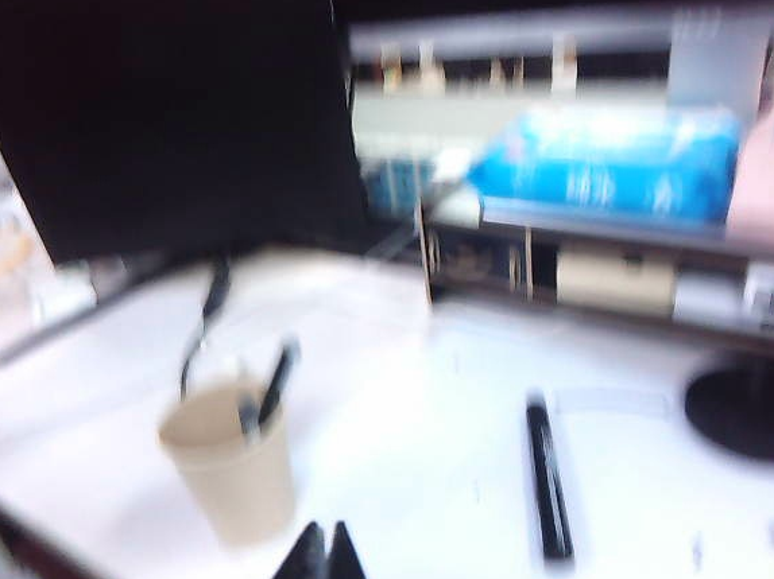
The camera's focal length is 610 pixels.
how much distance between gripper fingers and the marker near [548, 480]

That's about 0.318 meters.

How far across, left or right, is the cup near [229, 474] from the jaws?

0.080 meters to the left to line up with the cup near [229, 474].

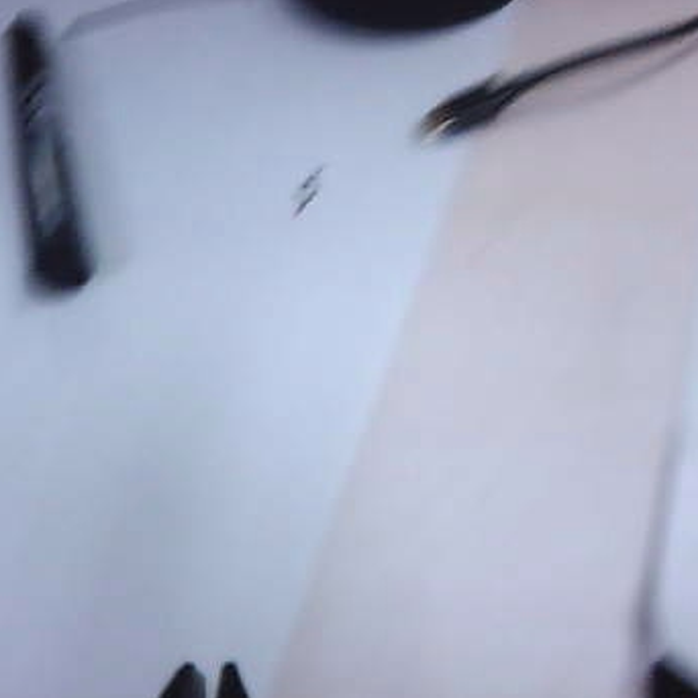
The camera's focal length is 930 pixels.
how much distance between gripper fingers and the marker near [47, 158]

That's about 0.224 meters.

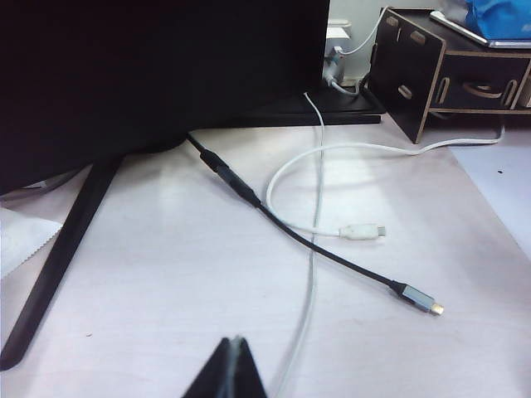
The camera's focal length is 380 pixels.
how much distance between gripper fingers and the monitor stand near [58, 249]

That's about 0.250 meters.

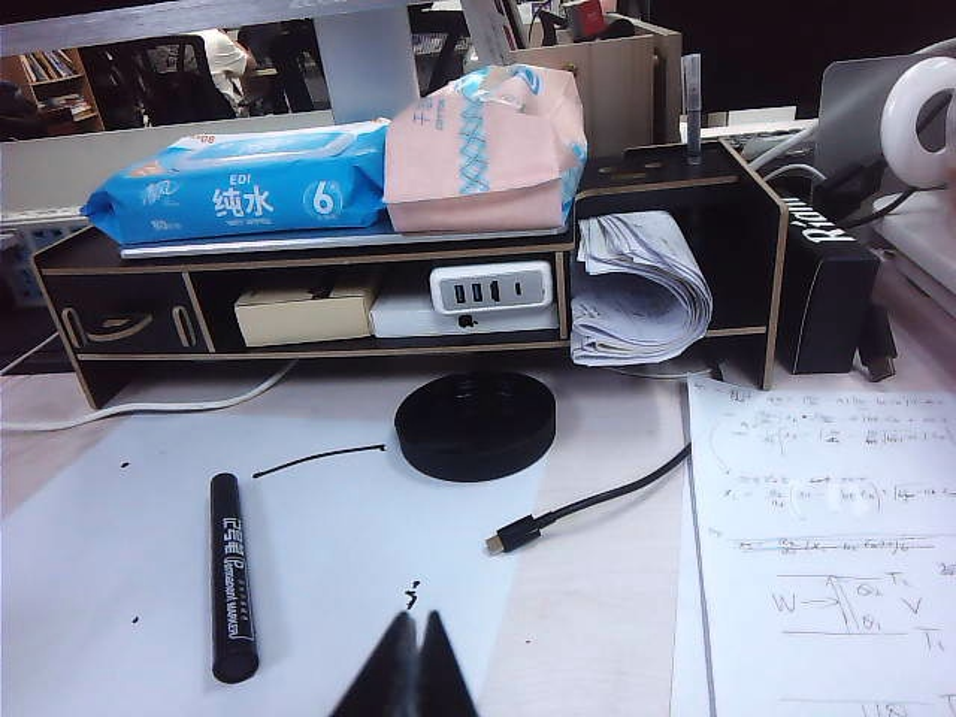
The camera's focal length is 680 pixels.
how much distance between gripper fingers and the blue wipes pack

That's about 0.386 meters.

